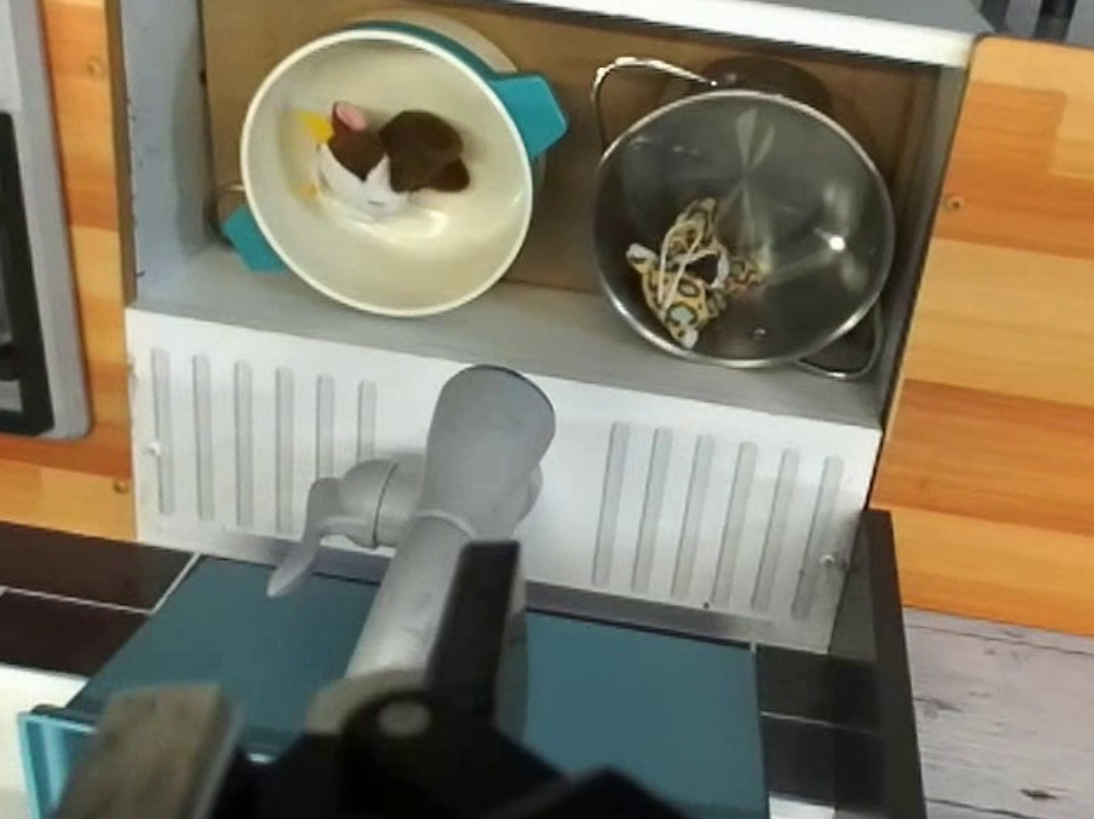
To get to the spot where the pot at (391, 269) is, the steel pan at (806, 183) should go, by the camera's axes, 179 mm left, 34 mm down and 22 mm forward.
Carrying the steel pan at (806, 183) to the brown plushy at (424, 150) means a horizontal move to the left in the frame.
